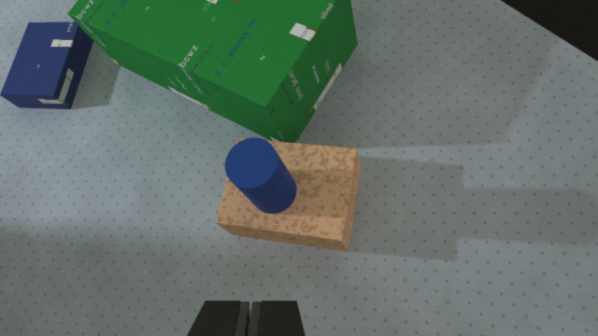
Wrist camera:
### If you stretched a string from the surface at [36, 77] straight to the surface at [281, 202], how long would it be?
28.9 centimeters.

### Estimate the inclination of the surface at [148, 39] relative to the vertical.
90°.

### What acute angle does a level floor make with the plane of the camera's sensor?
25°.

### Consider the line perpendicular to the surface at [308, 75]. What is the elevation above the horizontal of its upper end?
0°.

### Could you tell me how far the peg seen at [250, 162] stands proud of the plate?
5.7 centimeters.

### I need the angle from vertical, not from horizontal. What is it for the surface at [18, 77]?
90°.

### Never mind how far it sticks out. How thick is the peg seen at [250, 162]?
3.4 centimeters.

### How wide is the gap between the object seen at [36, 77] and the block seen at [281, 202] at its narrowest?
19.5 centimeters.

